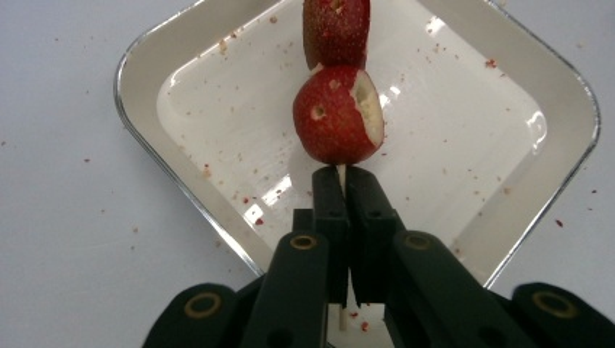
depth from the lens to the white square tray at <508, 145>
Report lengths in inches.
About 5.4 in
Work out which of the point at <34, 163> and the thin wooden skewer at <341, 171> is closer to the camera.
The thin wooden skewer at <341, 171>
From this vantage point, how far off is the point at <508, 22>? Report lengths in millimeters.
About 137 mm
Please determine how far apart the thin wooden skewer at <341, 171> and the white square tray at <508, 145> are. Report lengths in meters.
About 0.088 m
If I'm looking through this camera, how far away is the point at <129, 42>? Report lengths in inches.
About 5.5 in
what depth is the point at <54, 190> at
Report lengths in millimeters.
About 117 mm
